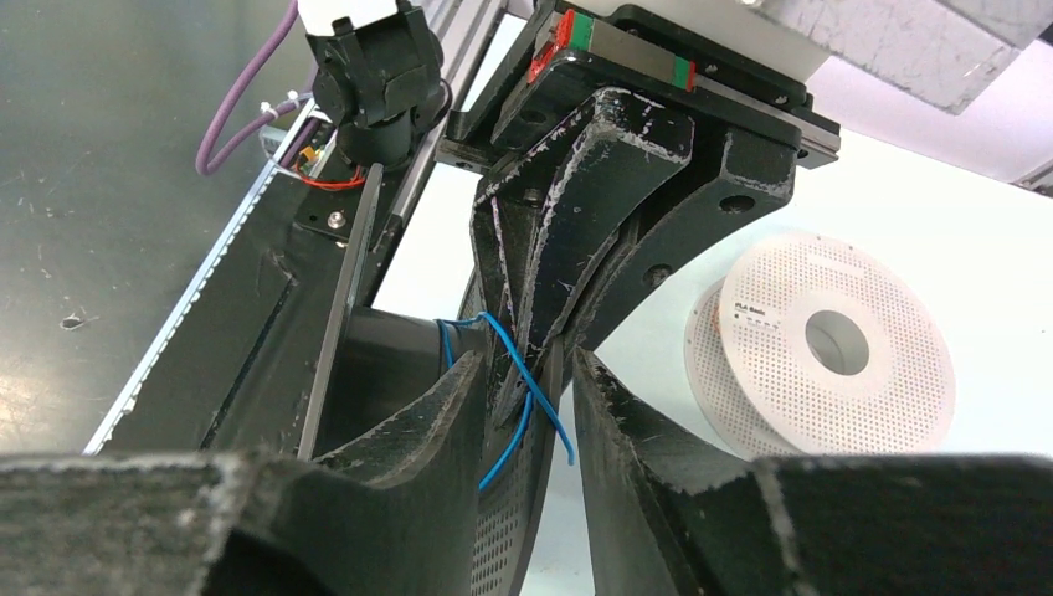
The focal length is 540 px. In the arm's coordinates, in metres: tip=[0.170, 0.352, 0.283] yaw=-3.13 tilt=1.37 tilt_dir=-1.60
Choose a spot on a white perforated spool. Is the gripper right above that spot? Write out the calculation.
White perforated spool: at (879, 410)
Going straight down, the gripper lands at: (520, 377)
Error right in the picture ~ 0.305 m
Error up in the picture ~ 0.058 m, ignoring height (the point only appears below the landing spot because of the viewpoint)
Picture right, in the arm's axes = (cos(yaw), sin(yaw)) = (cos(-3.13), sin(-3.13)) = (-1.000, -0.012)
Picture up, in the arm's axes = (-sin(yaw), cos(yaw)) = (0.012, -1.000)
Move = error right * picture right + error up * picture up = 0.305 * (-1.000, -0.012) + 0.058 * (0.012, -1.000) = (-0.304, -0.062) m
New position = tip + move = (0.170, 0.352) + (-0.304, -0.062) = (-0.134, 0.290) m
Length of the move = sqrt((-0.304)**2 + (-0.062)**2) = 0.310 m
Lined up (within 0.02 m)? 0.310 >= 0.02, so no
